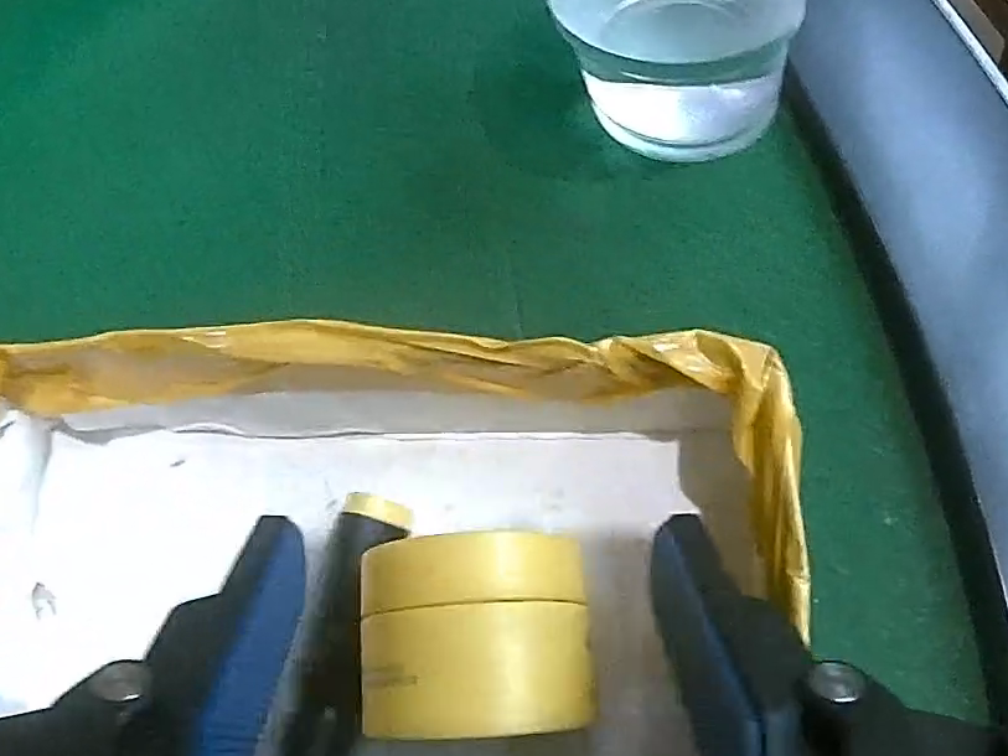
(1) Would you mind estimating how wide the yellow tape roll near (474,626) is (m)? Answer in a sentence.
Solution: It's about 0.033m across.
